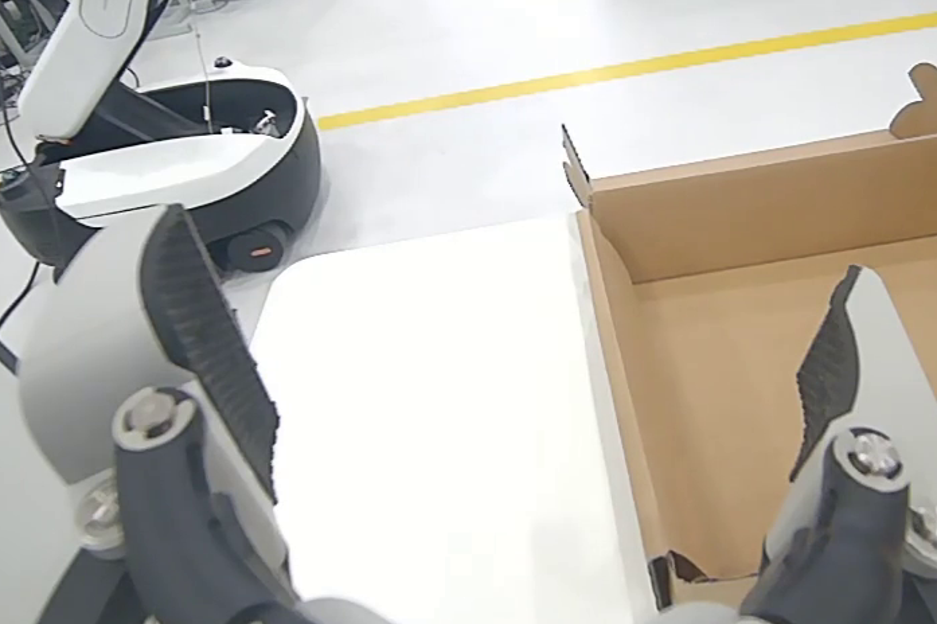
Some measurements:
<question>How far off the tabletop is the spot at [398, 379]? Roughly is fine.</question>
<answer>Its height is 0 cm.</answer>
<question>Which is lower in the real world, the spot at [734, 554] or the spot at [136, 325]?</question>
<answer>The spot at [734, 554] is lower.</answer>
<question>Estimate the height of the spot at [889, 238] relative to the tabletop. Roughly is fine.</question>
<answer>Its height is 2 cm.</answer>
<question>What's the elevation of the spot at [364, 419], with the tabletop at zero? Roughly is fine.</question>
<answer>Its height is 0 cm.</answer>
